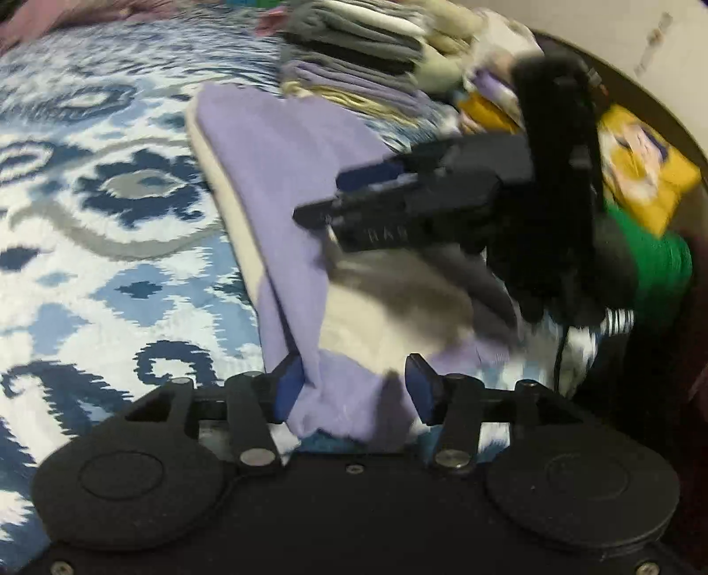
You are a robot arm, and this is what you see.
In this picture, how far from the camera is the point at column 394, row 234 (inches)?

6.2 inches.

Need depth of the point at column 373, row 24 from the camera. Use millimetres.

407 millimetres.

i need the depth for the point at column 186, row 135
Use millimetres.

251 millimetres.

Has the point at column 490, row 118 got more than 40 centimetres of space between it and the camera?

Yes.

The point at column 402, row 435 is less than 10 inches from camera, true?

Yes.

